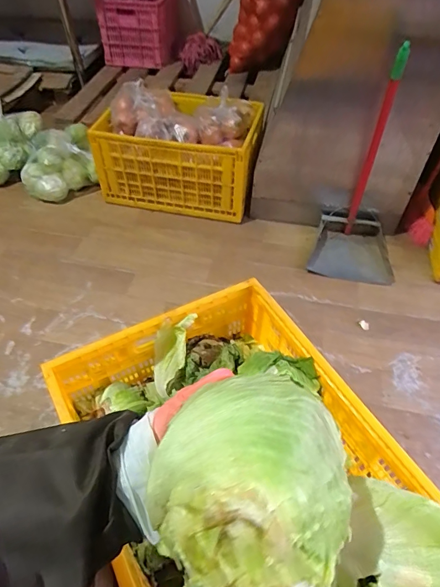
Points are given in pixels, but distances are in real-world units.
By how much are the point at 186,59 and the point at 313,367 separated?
230.7 cm

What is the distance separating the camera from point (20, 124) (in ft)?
6.981

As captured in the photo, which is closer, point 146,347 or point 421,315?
point 146,347

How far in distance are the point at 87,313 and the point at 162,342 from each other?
28.13 inches

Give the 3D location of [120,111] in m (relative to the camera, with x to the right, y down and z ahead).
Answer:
(-0.396, -0.713, 1.655)

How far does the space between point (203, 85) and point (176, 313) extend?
2015 mm

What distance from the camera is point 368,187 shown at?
1.432 metres

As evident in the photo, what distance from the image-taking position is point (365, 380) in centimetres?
108.4

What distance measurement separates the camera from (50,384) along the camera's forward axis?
0.587m

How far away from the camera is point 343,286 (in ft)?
4.365

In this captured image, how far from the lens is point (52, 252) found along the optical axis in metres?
1.537

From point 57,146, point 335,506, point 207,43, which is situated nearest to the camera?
point 335,506

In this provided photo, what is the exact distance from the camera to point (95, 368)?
0.646 m

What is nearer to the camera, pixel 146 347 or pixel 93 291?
pixel 146 347

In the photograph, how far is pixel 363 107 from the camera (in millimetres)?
1300

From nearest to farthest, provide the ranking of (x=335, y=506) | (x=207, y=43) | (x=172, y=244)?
(x=335, y=506) < (x=172, y=244) < (x=207, y=43)

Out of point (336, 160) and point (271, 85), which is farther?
point (271, 85)

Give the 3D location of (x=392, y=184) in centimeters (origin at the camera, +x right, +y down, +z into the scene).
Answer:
(57.2, -35.5, 140.3)

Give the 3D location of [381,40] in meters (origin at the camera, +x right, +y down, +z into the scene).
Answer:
(0.417, -0.653, 1.129)

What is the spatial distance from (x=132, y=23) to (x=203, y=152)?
136.3 centimetres

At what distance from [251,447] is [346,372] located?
973 millimetres

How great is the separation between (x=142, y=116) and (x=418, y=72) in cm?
92.9

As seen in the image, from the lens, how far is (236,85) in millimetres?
2192
